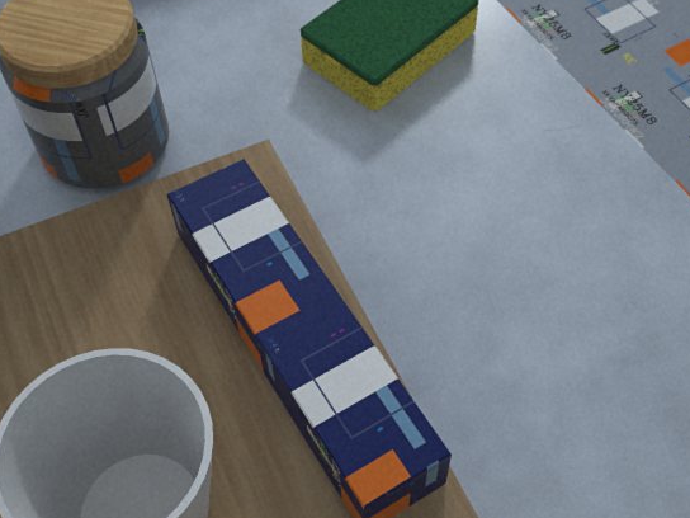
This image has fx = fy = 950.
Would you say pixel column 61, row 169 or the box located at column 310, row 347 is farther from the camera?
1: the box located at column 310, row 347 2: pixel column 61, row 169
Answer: 2: pixel column 61, row 169
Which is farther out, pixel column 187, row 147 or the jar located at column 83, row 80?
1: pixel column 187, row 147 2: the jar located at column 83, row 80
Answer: 1: pixel column 187, row 147
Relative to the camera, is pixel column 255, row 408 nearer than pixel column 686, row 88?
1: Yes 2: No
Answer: 1: Yes
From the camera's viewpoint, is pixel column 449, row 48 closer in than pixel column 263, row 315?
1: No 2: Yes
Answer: 1: No
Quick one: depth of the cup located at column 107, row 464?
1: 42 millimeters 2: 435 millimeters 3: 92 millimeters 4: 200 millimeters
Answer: 2: 435 millimeters
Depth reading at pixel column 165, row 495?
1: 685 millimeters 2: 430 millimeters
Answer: 2: 430 millimeters
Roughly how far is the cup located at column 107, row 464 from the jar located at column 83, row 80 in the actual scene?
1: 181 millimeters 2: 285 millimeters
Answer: 1: 181 millimeters
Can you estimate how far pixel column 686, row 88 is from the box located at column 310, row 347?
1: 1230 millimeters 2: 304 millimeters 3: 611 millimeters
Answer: 1: 1230 millimeters
